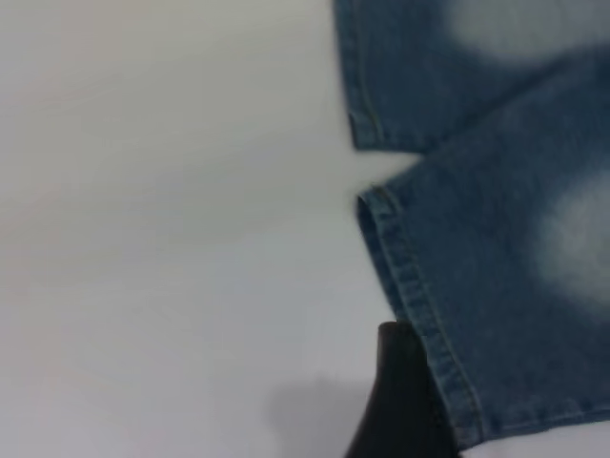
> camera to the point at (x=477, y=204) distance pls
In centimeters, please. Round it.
42 centimeters.
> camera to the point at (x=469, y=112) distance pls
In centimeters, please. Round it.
45 centimeters.
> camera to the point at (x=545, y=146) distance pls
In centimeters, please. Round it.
42 centimeters.
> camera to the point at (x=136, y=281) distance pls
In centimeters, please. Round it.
43 centimeters.
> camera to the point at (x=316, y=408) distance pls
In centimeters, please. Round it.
40 centimeters.
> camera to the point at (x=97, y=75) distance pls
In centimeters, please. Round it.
47 centimeters.
